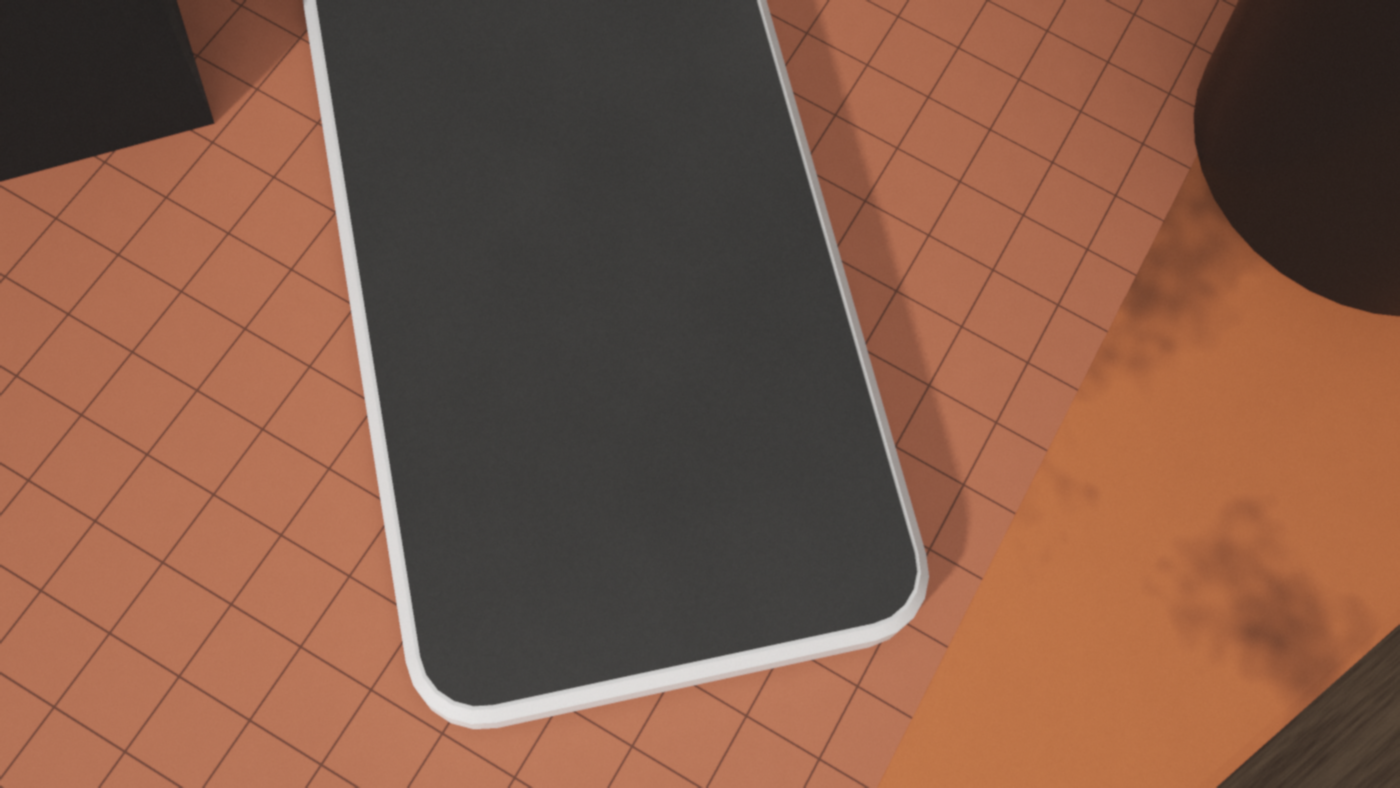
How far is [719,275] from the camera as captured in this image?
0.684 ft

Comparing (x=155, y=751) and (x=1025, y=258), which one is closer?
(x=155, y=751)

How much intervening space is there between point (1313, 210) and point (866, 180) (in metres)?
0.07

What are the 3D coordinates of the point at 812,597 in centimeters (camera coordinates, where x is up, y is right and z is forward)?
(-2.8, 1.5, 19.2)

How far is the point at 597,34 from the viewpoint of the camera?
0.728ft

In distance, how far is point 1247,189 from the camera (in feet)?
0.72

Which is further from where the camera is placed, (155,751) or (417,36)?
(417,36)

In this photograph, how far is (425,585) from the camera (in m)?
0.19

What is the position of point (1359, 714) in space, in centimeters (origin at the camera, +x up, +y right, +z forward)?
(-20.6, 42.5, 91.0)

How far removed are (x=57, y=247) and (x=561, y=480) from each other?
8.5 centimetres

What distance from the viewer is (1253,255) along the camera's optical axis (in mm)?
227

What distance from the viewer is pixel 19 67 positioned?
19.3 cm

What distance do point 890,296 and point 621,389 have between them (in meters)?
0.05

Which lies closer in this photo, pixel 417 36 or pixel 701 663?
pixel 701 663

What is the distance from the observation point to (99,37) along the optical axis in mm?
193

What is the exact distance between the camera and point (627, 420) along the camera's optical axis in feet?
0.65

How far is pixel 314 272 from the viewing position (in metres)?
0.21

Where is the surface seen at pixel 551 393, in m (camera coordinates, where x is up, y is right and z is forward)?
(0.000, -0.021, 0.200)

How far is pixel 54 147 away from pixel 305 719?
9.4 centimetres

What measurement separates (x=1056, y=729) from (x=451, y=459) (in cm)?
9.2
